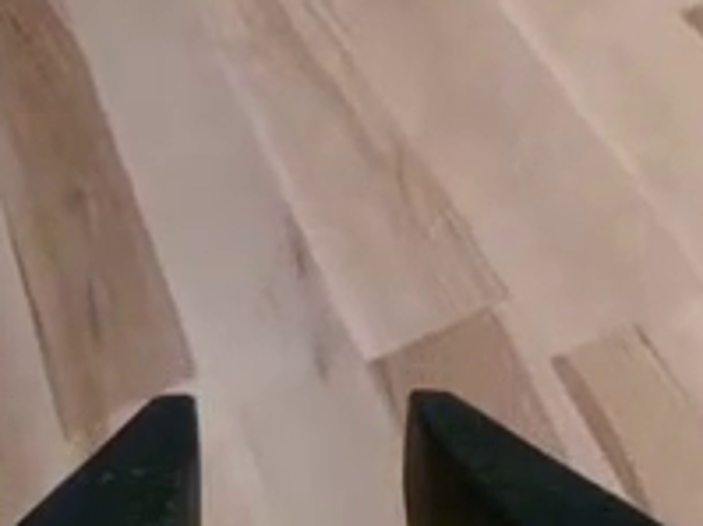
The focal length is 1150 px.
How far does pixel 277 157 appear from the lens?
37.0 centimetres

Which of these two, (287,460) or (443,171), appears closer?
(287,460)

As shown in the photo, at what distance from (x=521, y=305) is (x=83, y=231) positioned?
14.2cm

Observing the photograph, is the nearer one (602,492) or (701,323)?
(602,492)

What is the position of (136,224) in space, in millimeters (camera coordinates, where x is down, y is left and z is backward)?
(-13, 70, -367)

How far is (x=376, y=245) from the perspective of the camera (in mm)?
344

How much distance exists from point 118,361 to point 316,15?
14.4 cm

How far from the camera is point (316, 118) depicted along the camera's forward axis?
377 mm

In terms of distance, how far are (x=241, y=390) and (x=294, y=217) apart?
6.0 centimetres

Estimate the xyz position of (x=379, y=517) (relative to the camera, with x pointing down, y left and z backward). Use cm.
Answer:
(6.5, -0.6, -29.7)

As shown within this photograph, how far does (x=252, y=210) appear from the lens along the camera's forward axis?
14.16 inches

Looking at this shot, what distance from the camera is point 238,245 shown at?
1.162ft

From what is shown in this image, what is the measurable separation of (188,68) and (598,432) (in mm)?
192

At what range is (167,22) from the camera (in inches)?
16.40

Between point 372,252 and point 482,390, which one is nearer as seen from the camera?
point 482,390

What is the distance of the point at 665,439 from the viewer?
29.5 cm

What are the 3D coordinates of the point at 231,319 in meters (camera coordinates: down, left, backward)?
(0.017, 0.036, -0.339)

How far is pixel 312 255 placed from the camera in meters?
0.346

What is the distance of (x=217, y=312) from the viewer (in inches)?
13.43

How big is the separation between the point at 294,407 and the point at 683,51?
161 millimetres

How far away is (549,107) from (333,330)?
0.097m

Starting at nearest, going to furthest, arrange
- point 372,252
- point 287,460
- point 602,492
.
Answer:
point 602,492 < point 287,460 < point 372,252

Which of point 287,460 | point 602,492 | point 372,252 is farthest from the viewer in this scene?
point 372,252
